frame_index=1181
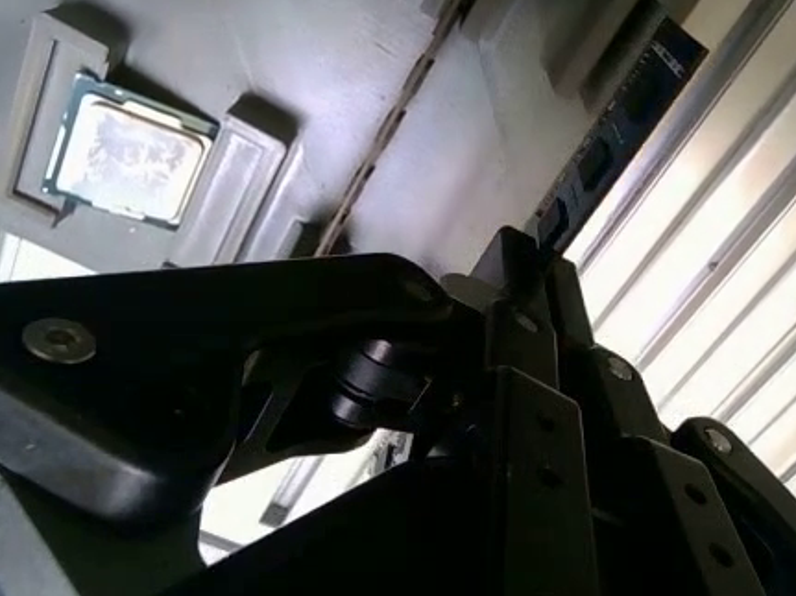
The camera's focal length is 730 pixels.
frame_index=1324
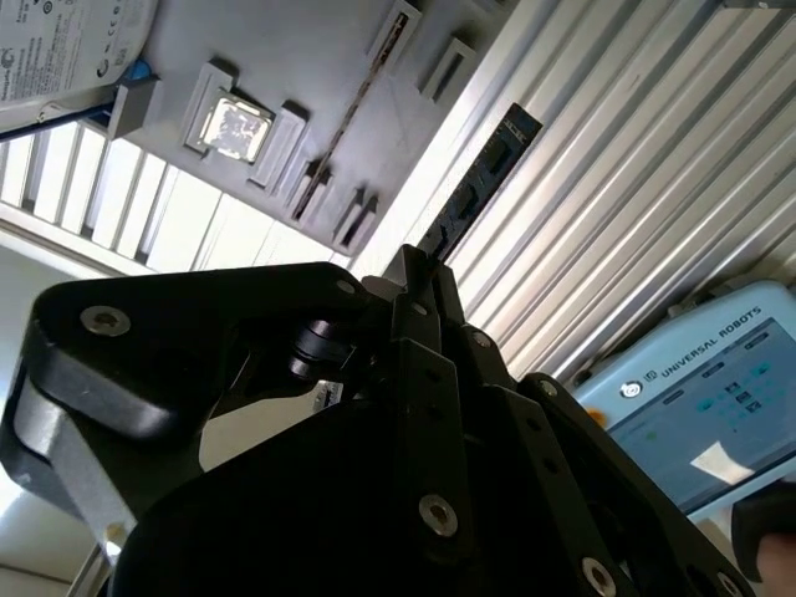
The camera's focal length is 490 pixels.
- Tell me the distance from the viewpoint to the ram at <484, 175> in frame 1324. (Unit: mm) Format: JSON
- {"result_mm": 141}
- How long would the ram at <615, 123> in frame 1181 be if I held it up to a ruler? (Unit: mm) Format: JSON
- {"result_mm": 49}
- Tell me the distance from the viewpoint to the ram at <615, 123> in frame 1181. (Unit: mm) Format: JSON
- {"result_mm": 139}
